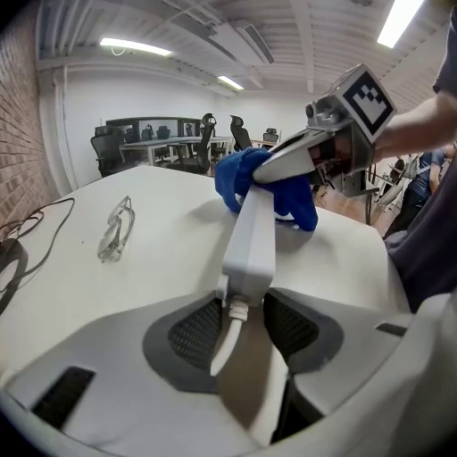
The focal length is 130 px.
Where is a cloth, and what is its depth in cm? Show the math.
Position in the image: (274, 186)
Opposite edges: (215, 171), (313, 197)
Apparent span = √((313 - 215)² + (197 - 171)²) = 101 px
Physical span ≈ 14.4 cm
Depth = focal length × physical span / apparent span = 130 × 14.4 / 101 = 18.5 cm
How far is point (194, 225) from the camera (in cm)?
18.7
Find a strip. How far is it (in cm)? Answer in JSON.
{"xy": [250, 235], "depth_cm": 10.2}
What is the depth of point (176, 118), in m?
3.15
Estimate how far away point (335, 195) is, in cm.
275.2
